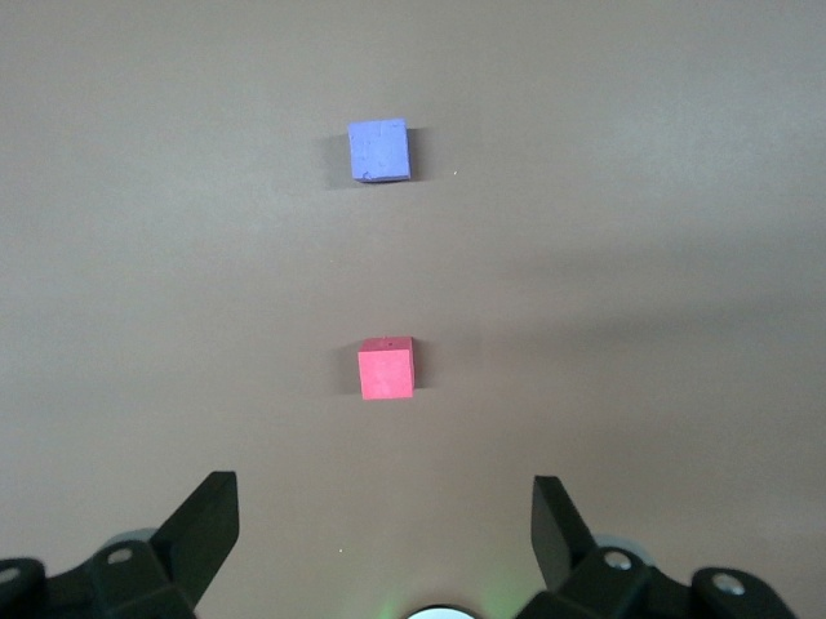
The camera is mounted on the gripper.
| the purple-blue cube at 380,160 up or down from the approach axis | up |
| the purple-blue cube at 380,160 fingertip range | 439 mm |
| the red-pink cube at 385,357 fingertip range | 416 mm |
